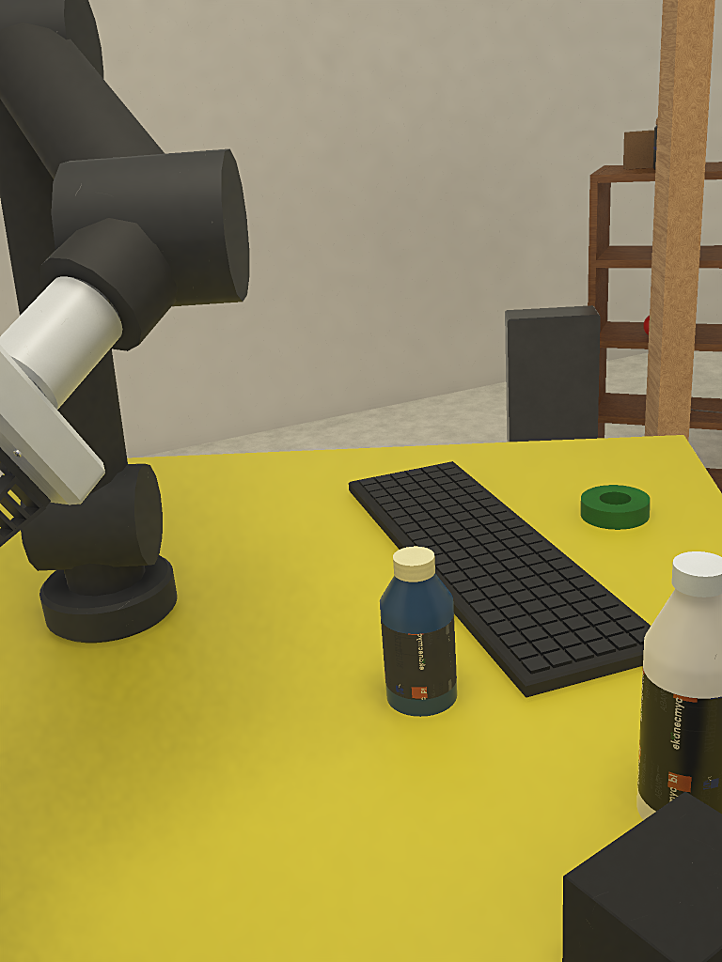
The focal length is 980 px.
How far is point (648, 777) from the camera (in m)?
0.597
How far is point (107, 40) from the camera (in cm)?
312.7
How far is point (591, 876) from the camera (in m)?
0.488
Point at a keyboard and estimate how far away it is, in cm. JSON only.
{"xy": [507, 580], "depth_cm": 87.2}
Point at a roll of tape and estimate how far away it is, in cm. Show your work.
Position in the image: (615, 506)
Edges: (581, 507), (649, 507)
Apparent size = 649 - 581 = 68 px
Real size: about 6.6 cm
Distance from the camera = focal length * real size / apparent size = 980 * 6.6 / 68 = 95.1 cm
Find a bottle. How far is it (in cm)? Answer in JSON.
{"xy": [683, 690], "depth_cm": 55.5}
